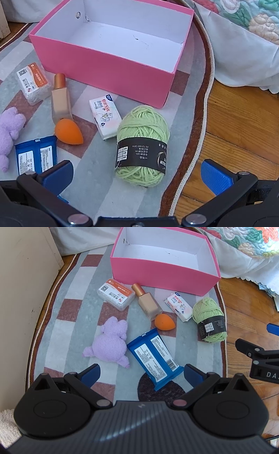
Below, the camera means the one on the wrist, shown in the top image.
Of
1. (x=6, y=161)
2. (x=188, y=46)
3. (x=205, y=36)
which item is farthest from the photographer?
(x=188, y=46)

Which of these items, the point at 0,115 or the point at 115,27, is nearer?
the point at 0,115

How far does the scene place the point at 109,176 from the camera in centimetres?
31.1

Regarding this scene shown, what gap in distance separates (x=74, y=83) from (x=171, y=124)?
0.215 m

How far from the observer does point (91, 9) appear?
1.524 ft

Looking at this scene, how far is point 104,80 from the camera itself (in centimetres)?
36.2

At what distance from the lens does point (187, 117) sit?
0.388m

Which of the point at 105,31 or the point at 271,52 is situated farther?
the point at 105,31

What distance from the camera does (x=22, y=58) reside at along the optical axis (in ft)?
1.399

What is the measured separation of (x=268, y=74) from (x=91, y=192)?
1.402 ft

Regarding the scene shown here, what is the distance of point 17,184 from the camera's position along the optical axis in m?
0.073

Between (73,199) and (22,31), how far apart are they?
50.0cm

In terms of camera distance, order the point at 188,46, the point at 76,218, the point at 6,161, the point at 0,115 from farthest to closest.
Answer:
the point at 188,46
the point at 0,115
the point at 6,161
the point at 76,218

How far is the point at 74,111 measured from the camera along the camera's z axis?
14.43 inches

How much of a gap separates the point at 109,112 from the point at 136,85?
0.225 ft

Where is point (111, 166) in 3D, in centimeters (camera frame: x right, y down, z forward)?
(-4.7, 8.8, 32.1)

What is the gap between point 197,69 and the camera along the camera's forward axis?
445mm

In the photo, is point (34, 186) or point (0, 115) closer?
point (34, 186)

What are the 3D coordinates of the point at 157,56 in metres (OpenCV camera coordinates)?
(0.042, -0.133, 0.448)

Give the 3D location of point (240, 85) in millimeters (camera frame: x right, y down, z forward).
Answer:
(242, -67, 431)

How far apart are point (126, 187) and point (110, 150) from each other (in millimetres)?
70

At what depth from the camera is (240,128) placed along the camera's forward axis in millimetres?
396

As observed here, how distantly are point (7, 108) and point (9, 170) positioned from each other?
13.7cm
